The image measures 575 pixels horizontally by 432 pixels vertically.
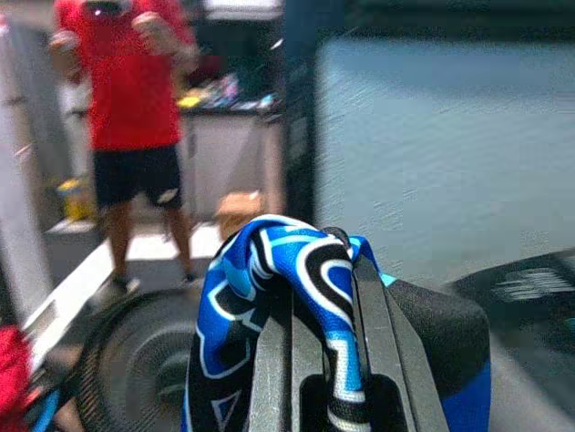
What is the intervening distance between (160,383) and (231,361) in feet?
1.943

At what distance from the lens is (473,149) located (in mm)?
369

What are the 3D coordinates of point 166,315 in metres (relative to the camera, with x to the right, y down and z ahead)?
(-0.199, 0.165, 0.608)

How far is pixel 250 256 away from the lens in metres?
0.090

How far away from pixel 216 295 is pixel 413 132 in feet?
1.023

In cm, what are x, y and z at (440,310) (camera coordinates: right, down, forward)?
(4.7, 2.9, 11.3)

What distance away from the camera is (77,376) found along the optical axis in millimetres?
582

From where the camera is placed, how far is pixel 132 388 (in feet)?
1.969

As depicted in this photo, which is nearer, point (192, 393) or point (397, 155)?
point (192, 393)

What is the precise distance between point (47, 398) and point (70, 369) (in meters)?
0.052

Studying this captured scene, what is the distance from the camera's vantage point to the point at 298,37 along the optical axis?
0.318 m

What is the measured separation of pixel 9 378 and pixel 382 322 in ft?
1.887

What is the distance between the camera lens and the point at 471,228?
1.320 ft

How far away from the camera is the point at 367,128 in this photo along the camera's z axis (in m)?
0.353

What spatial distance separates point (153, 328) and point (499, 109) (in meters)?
0.570

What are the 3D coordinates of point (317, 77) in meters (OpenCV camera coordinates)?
(0.027, -0.124, 0.333)

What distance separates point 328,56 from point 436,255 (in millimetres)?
241

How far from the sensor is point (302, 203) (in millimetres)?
386

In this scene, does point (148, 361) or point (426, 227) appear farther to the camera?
point (148, 361)

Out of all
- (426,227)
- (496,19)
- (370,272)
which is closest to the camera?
(370,272)

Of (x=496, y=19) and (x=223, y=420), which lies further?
(x=496, y=19)

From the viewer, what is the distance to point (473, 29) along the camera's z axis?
32.0 cm

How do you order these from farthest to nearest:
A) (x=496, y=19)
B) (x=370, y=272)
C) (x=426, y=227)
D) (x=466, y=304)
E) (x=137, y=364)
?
(x=137, y=364)
(x=426, y=227)
(x=496, y=19)
(x=466, y=304)
(x=370, y=272)
